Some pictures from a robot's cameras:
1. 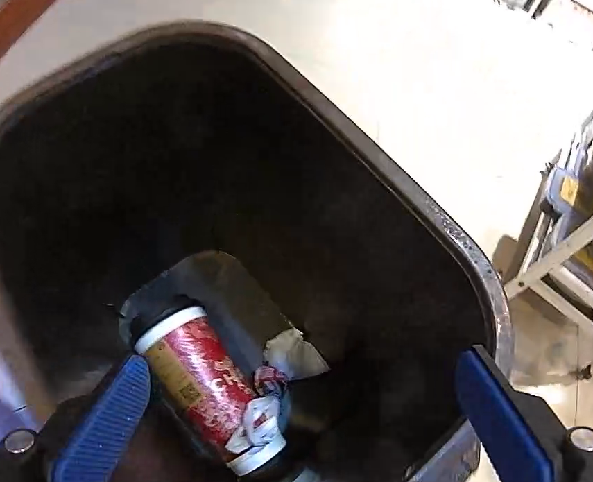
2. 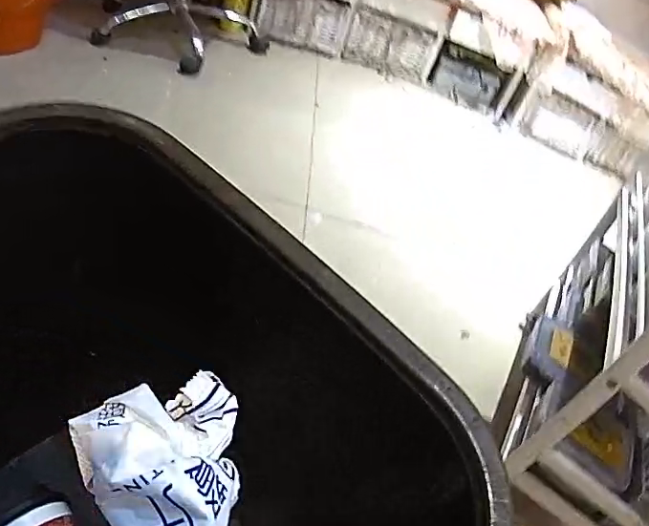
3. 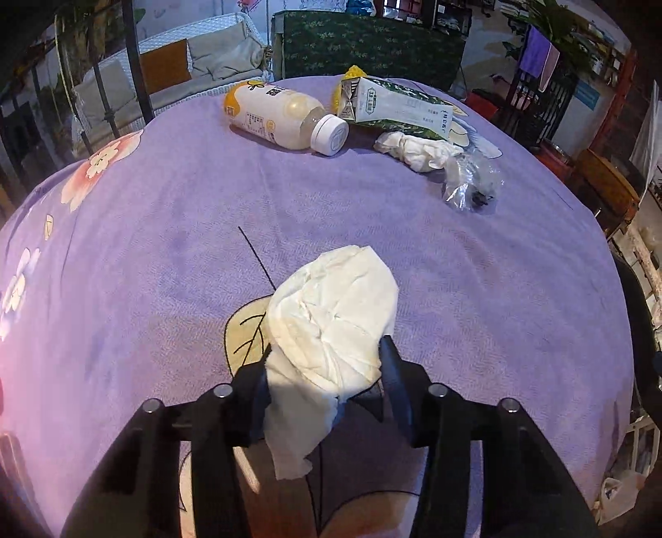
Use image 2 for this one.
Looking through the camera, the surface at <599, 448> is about 27.8 inches away.
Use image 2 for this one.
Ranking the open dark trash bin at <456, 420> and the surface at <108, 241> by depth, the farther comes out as the surface at <108, 241>.
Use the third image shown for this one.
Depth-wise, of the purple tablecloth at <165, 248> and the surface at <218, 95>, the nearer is the purple tablecloth at <165, 248>.
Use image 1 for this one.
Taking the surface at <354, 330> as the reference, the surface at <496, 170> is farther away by 27.3 inches.
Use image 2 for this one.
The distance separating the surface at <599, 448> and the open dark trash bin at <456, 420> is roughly 24.8 inches.
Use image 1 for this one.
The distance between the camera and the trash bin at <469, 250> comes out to 7.5 inches.
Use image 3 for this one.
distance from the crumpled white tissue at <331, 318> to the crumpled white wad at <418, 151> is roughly 7.5 inches
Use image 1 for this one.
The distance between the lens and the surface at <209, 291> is 18.1 inches.
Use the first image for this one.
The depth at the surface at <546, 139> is 44.3 inches.
